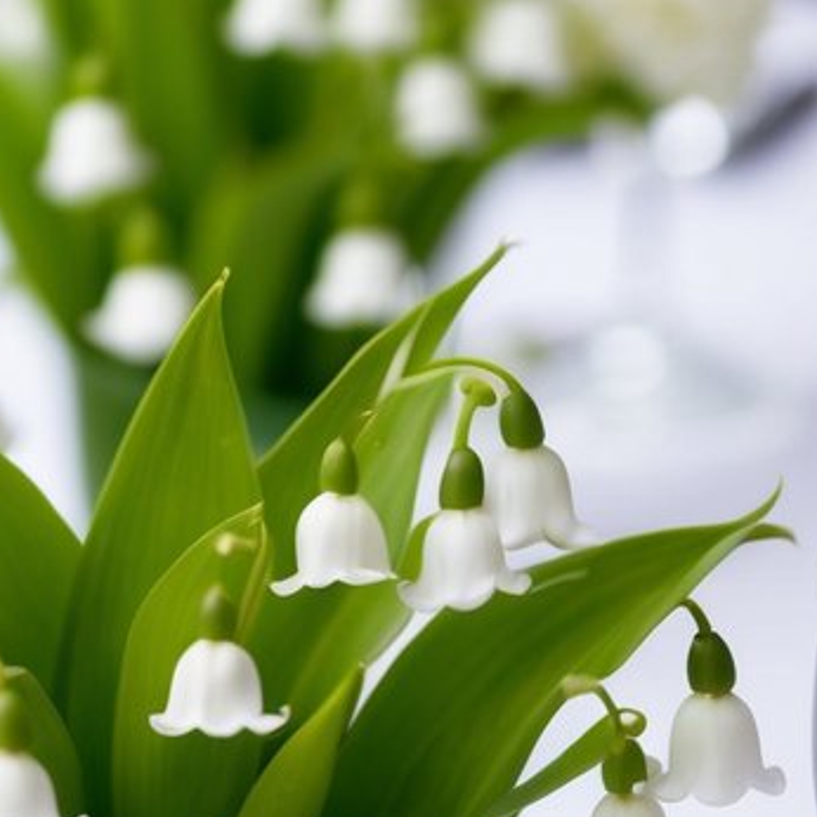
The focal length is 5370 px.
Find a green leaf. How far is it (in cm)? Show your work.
Position in the image: (149, 523)
Opposite edges: (90, 815), (218, 293)
Size in pixels = sqrt((218 - 90)^2 + (815 - 293)^2) = 537 px
Real size: about 8.1 cm
Depth = focal length * real size / size in pixels = 5370 * 8.1 / 537 = 81.0 cm
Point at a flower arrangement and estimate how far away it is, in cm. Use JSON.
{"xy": [157, 716], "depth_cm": 76.7}
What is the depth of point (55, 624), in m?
0.83
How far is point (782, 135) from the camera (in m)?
1.53
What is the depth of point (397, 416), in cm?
82.1
